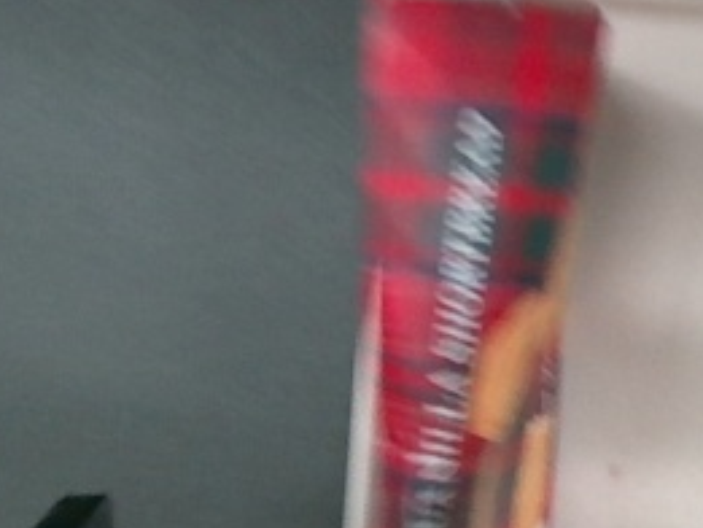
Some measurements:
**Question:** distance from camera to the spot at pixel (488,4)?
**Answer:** 167 millimetres

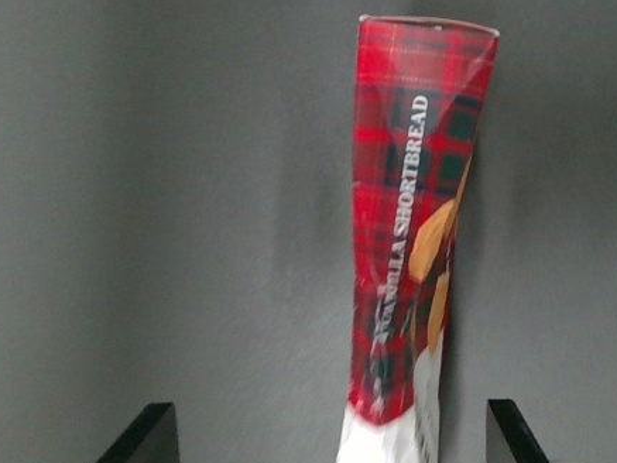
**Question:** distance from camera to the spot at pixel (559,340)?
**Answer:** 260 millimetres

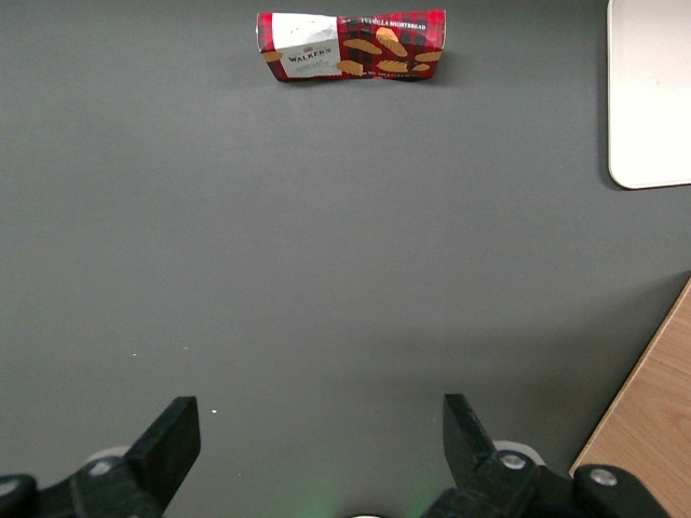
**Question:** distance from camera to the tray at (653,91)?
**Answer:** 538 millimetres

